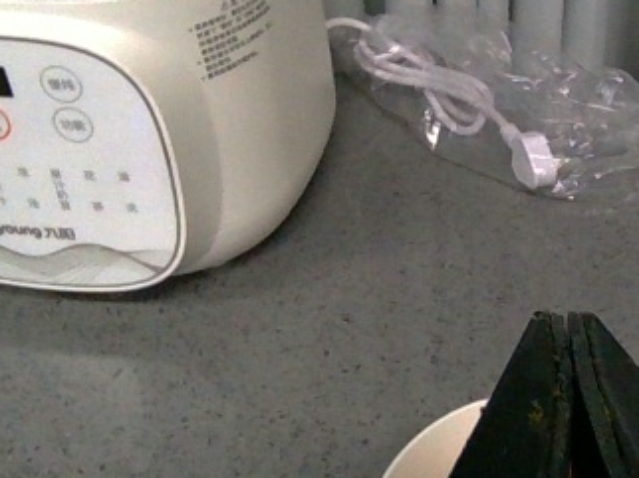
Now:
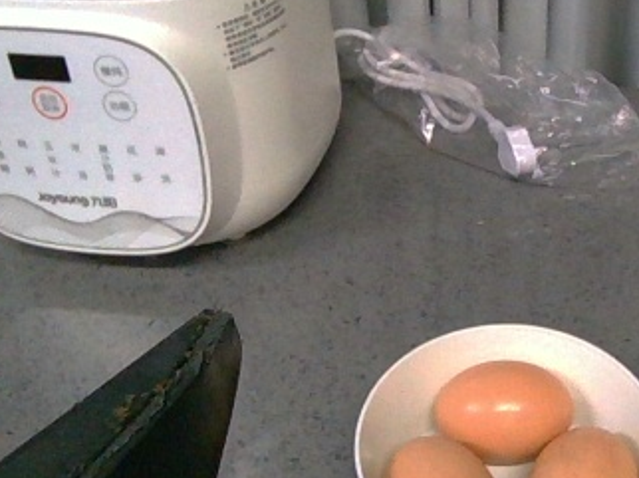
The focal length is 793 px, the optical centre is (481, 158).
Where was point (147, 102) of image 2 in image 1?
[106, 120]
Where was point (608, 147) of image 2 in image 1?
[636, 157]
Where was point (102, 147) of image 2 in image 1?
[54, 172]
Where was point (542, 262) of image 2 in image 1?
[567, 294]
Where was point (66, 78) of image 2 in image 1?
[7, 92]
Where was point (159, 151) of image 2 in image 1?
[122, 176]
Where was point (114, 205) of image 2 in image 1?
[71, 237]
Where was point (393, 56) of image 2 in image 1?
[393, 49]
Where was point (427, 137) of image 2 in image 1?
[432, 142]
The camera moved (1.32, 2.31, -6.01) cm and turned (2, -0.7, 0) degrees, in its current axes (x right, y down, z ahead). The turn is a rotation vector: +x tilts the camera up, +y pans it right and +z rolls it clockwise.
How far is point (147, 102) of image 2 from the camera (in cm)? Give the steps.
Match in image 1: (106, 120)
Lens distortion: small
Without the rotation = (106, 120) rotated by (-2, 0.7, 0) degrees = (118, 148)
Parallax in y = 148 − 102 = 46 px
Pixels from centre = 148 − 158 = -10 px
Depth = (focal length × move down − pixels from centre × move ahead) / parallax = (793 × 2.31 − (-10) × (-6.01)) / 46 = (1831.83 − 60.1) / 46 = 1771.73 / 46 = 38.5 cm
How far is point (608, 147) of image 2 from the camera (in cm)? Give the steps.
Match in image 1: (636, 157)
Lens distortion: small
Without the rotation = (636, 157) rotated by (-2, 0.7, 0) degrees = (646, 185)
Parallax in x = 646 − 608 = 38 px
Pixels from centre = 646 − 481 = 165 px
Depth = (focal length × move right − pixels from centre × move ahead) / parallax = (793 × 1.32 − 165 × (-6.01)) / 38 = (1046.76 − (-991.65)) / 38 = 2038.41 / 38 = 53.6 cm
